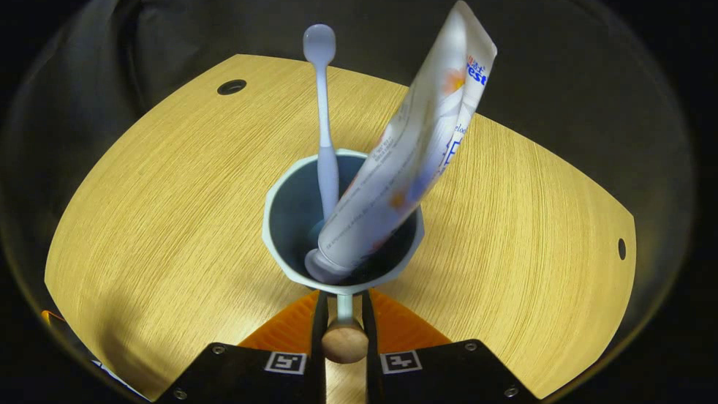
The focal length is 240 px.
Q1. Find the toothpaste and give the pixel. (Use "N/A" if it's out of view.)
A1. x=412, y=139

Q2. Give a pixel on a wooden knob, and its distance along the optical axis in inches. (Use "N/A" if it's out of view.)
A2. x=345, y=343, 3.3 in

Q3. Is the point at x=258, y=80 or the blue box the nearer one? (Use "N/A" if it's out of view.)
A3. N/A

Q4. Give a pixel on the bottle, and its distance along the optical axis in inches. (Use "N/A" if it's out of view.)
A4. N/A

